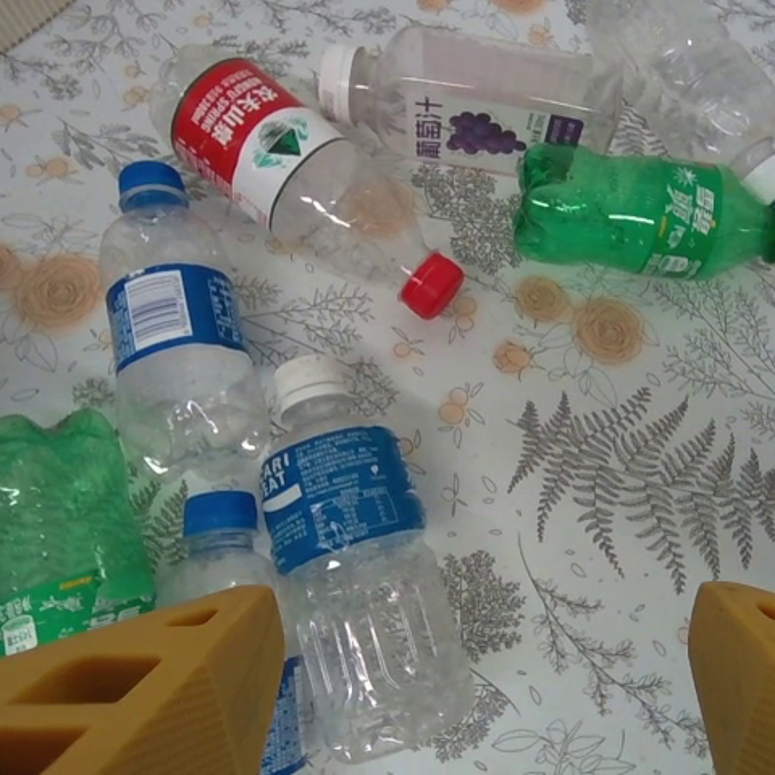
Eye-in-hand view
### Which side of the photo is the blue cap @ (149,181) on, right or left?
left

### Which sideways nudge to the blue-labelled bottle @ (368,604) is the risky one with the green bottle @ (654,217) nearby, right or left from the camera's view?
right

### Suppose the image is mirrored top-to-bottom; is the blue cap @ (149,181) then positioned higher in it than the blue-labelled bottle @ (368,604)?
no

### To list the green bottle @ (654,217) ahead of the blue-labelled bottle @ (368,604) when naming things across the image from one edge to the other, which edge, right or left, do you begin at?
right

